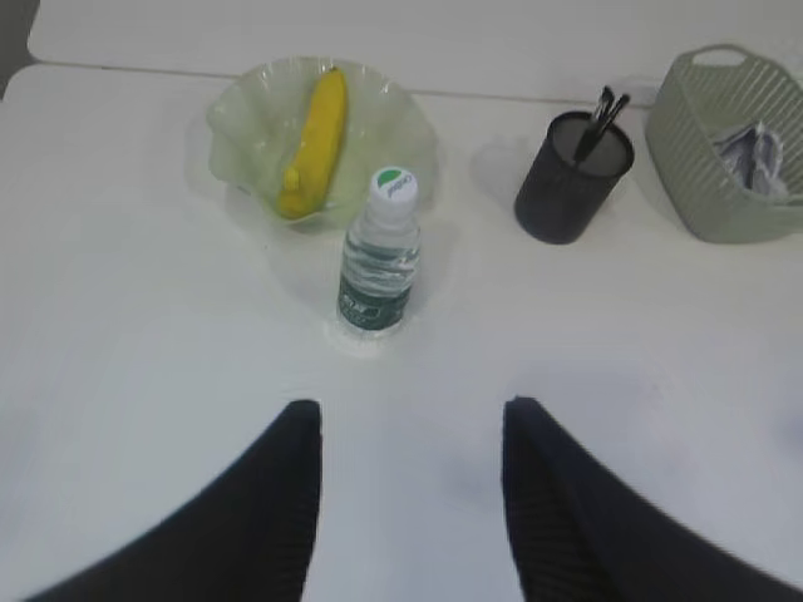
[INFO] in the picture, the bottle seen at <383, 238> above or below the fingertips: Above.
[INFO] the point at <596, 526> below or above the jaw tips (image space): Below.
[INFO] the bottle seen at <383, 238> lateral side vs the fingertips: Left.
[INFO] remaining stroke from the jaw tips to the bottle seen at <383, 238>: 32 cm.
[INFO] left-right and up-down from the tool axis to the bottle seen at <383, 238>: Left 2 cm, then down 6 cm.
